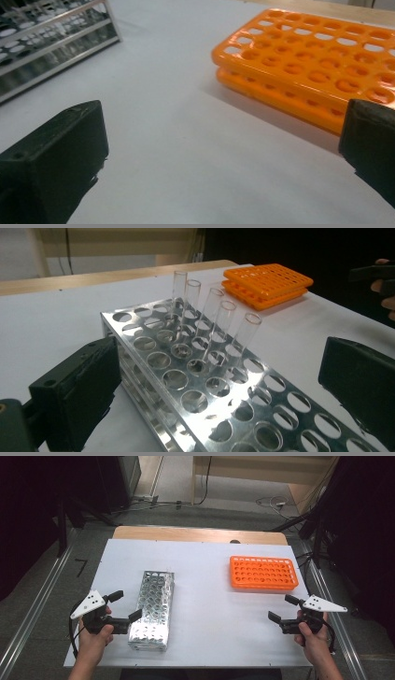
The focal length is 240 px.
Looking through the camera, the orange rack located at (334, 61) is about 0.206m away.
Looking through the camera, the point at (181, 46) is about 0.359m away.
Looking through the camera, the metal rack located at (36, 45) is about 0.327m away.
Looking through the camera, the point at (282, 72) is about 0.206m away.
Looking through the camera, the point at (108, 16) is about 0.367m away.
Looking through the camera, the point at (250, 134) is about 0.223m away.
